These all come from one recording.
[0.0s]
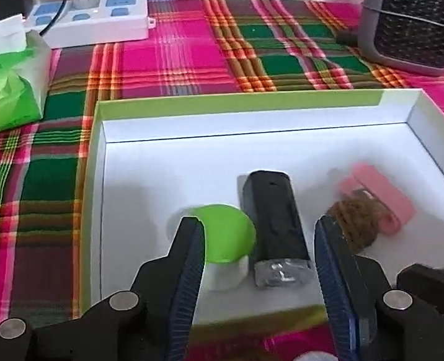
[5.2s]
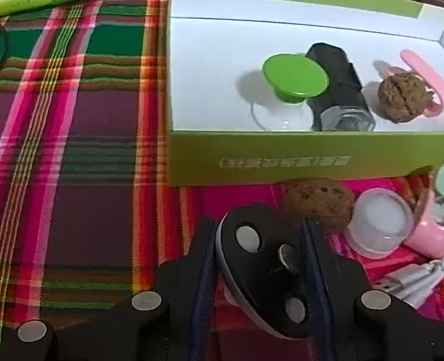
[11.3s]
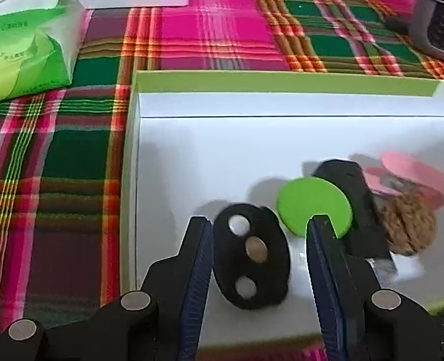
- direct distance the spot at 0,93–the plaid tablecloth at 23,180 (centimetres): 6.9
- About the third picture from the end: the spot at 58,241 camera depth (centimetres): 20.1
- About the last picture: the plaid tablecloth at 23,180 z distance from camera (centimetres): 19.2
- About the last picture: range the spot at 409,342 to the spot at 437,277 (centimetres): 13.3
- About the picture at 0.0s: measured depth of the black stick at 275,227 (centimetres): 19.2
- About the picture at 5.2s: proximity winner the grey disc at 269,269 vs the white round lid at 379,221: grey disc
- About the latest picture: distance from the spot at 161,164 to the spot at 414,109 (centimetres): 17.9
